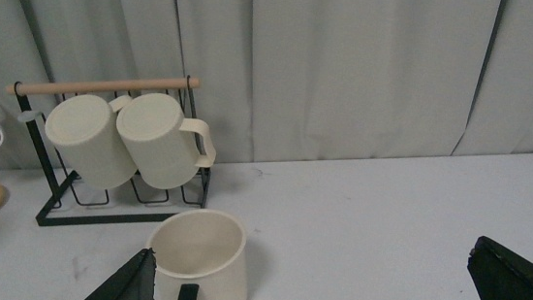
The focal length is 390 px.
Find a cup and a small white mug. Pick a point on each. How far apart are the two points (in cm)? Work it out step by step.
Cup: at (198, 246), depth ≈ 41.9 cm
Small white mug: at (81, 129), depth ≈ 42.2 cm
Gap across the image ≈ 18.1 cm
Depth gap = 42.2 − 41.9 = 0.3 cm
Straight-line distance = √(gap across the image² + depth gap²) = √(18.1² + 0.3²) = 18.1 cm
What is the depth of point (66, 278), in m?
0.441
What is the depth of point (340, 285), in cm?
42.5
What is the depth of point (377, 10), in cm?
50.2
